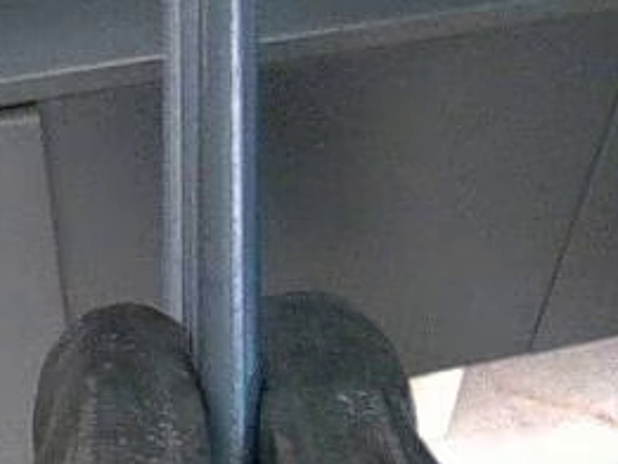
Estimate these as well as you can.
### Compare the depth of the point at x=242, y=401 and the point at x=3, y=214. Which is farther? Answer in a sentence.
Between the point at x=3, y=214 and the point at x=242, y=401, the one that lies farther from the camera is the point at x=3, y=214.

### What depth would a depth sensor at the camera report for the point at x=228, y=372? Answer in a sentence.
Measured from the camera, the point at x=228, y=372 is 7.5 cm away.

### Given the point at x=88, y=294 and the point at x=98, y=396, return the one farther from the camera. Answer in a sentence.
Of the point at x=88, y=294 and the point at x=98, y=396, the camera is farther from the point at x=88, y=294.

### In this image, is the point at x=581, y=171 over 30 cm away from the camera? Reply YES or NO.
YES

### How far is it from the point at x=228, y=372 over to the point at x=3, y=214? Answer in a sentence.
The point at x=228, y=372 and the point at x=3, y=214 are 50.1 cm apart.

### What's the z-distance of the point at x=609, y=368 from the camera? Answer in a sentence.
The camera's distance to the point at x=609, y=368 comes out to 112.8 cm.

